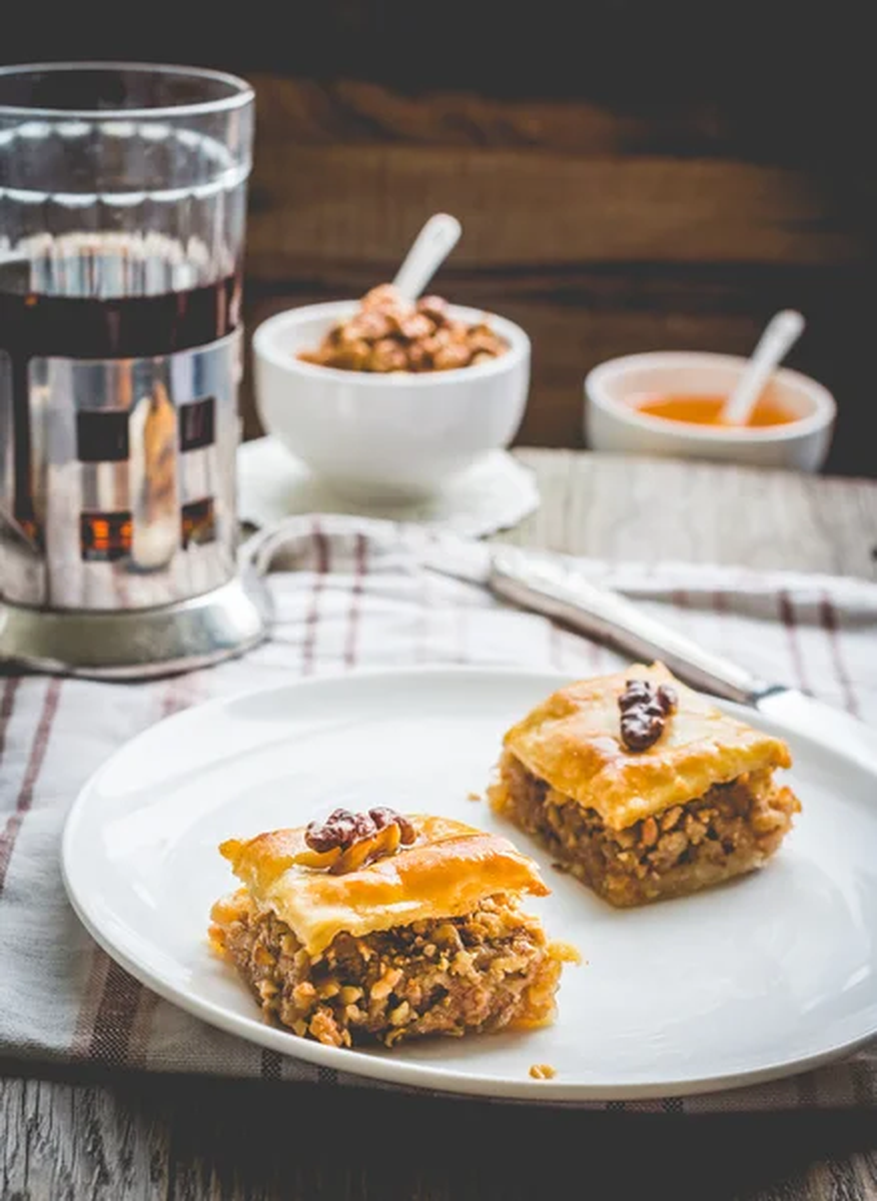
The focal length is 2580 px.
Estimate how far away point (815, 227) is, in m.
1.28
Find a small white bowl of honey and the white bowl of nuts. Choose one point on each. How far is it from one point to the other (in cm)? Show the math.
Small white bowl of honey: pixel (697, 407), depth ≈ 115.1 cm
White bowl of nuts: pixel (391, 389), depth ≈ 97.7 cm
Difference in the image plane ≈ 13.4 cm
Depth difference = 115.1 − 97.7 = 17.4 cm
Distance = √(difference in the image plane² + depth difference²) = √(13.4² + 17.4²) = 22.0 cm
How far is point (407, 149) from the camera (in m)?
1.26
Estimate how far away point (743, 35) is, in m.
1.23
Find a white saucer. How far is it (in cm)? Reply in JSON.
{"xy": [443, 511], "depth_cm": 101.8}
